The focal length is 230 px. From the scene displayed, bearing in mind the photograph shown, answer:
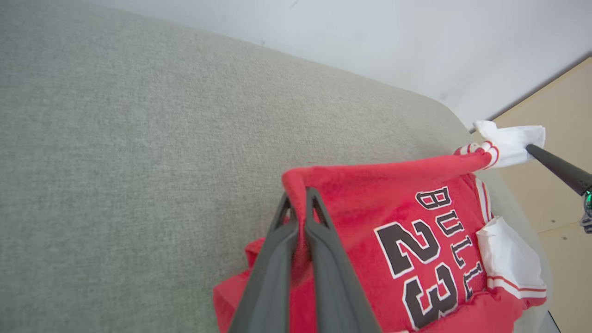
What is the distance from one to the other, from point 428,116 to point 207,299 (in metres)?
0.494

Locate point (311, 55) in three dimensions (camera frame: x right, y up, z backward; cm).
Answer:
(4.1, 25.4, -54.8)

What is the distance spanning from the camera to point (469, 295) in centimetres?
21.3

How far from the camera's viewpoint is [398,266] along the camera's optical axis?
0.607ft

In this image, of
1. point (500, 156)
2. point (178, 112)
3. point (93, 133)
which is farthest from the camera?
point (500, 156)

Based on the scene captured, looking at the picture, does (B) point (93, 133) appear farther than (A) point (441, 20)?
No

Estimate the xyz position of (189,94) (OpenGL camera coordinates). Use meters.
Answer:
(-0.089, 0.056, -0.191)

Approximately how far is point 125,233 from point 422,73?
2.772ft

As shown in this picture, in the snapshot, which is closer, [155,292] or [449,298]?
[155,292]

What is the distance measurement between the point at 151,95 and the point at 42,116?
65mm

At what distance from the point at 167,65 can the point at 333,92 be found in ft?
0.653

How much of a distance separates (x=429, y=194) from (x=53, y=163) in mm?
321

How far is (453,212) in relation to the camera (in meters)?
0.264

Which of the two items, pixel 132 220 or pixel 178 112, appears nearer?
pixel 132 220

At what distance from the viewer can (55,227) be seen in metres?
0.107

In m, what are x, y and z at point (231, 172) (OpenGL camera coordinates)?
(-0.046, -0.008, -0.164)

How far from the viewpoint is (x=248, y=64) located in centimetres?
25.9

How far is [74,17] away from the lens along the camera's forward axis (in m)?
0.194

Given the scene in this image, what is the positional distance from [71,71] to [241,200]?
15.6cm

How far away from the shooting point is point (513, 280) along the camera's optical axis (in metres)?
0.240

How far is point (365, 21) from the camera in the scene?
0.515 meters

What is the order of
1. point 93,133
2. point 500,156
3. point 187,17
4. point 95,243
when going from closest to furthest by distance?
point 95,243 < point 93,133 < point 500,156 < point 187,17

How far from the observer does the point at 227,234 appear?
0.461ft
